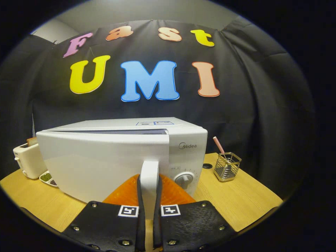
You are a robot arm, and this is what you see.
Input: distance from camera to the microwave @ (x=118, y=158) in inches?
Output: 5.7 in
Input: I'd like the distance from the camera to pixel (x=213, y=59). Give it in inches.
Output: 24.8 in
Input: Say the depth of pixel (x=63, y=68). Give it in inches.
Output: 18.5 in
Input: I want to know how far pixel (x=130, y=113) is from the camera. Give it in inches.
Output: 23.4 in
